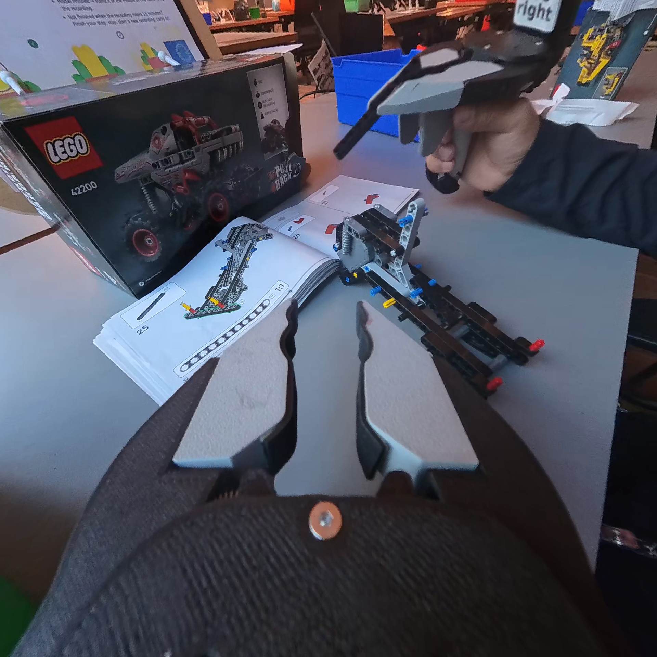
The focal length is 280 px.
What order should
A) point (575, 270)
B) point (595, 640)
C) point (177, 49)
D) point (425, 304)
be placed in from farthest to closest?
1. point (177, 49)
2. point (575, 270)
3. point (425, 304)
4. point (595, 640)

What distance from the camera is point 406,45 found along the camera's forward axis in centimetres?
300.7

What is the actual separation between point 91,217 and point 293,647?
10.88 inches

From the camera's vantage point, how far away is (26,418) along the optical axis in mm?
192

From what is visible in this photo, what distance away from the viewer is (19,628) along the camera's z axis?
0.122 metres

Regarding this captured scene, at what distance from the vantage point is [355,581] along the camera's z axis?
4.3 centimetres

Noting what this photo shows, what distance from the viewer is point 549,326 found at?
0.729ft

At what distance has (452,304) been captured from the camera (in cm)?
20.9

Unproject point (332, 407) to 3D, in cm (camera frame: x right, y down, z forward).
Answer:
(0.3, 5.4, 18.8)

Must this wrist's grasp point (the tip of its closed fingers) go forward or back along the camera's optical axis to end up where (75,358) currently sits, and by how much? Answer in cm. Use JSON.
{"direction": "forward", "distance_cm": 7.2}

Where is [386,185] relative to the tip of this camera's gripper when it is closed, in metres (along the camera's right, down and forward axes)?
(0.085, -0.192, 0.246)

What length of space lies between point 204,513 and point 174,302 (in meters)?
0.241

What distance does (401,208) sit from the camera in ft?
1.152

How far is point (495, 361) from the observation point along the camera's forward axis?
19.0cm

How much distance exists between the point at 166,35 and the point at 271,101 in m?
0.176

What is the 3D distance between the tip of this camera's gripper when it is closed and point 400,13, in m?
3.833

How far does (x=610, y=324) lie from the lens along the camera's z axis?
22.1 cm

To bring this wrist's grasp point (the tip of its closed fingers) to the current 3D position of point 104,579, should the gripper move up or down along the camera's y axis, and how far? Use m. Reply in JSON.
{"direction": "down", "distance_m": 0.057}

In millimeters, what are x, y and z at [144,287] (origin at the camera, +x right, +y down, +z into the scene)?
(-177, -39, 265)

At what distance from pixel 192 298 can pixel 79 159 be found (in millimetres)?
119

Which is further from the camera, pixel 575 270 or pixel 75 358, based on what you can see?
pixel 575 270

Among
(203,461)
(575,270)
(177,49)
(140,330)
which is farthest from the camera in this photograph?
(177,49)

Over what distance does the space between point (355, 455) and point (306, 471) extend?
1.20 inches

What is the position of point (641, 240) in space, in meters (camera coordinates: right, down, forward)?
(0.305, -0.086, 0.268)

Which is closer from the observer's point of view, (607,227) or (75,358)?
(75,358)

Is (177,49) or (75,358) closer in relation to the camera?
(75,358)

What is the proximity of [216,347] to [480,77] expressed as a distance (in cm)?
28.4
